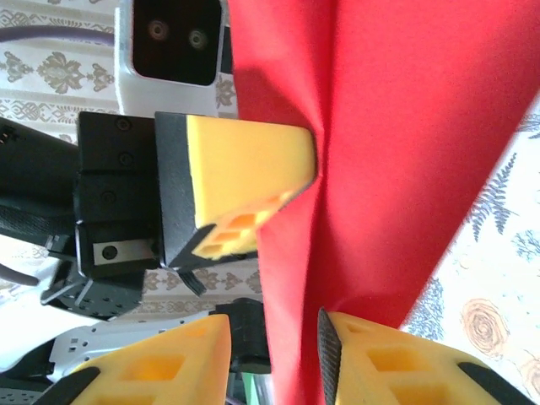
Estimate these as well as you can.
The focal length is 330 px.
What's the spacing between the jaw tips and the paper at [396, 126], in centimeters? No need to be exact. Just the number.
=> 6
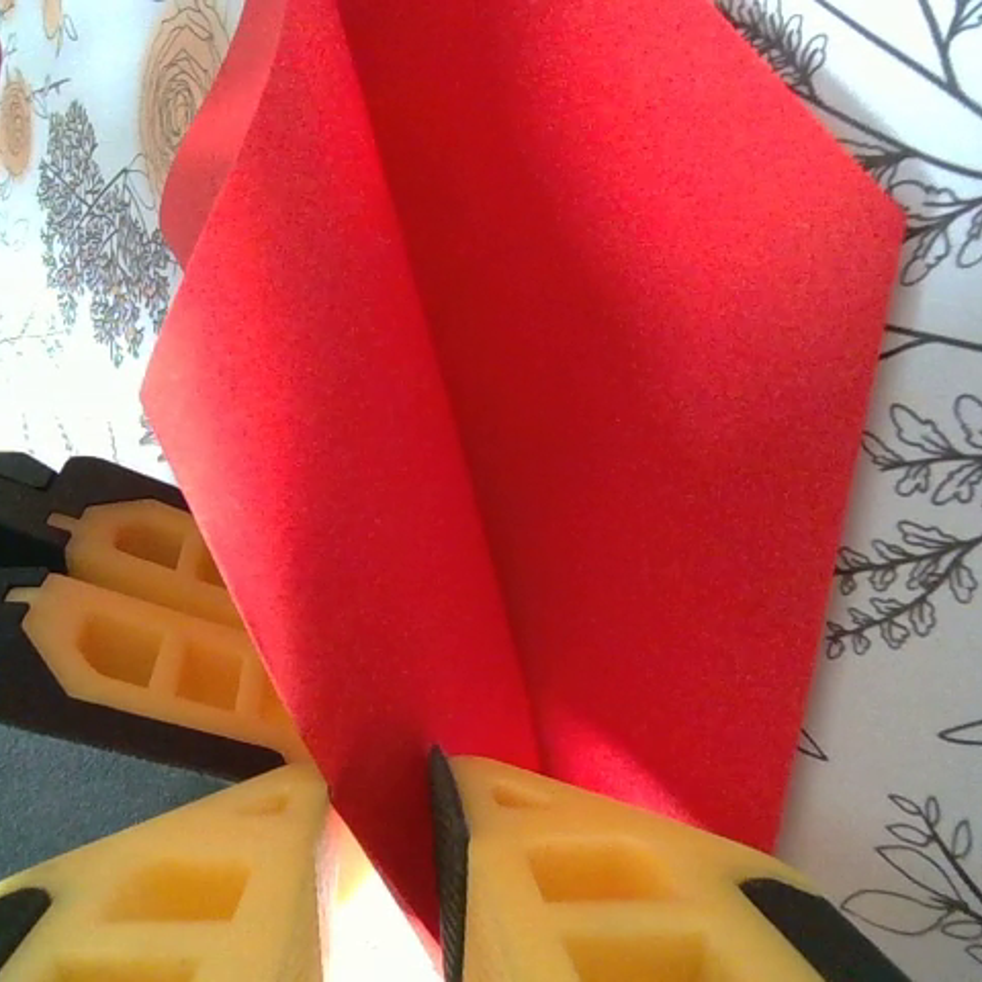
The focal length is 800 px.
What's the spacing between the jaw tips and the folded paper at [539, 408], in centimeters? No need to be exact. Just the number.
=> 5
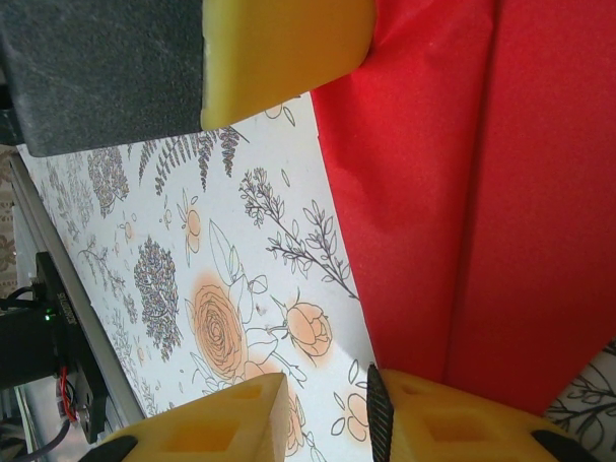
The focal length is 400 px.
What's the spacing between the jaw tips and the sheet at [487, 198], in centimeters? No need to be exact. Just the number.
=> 6
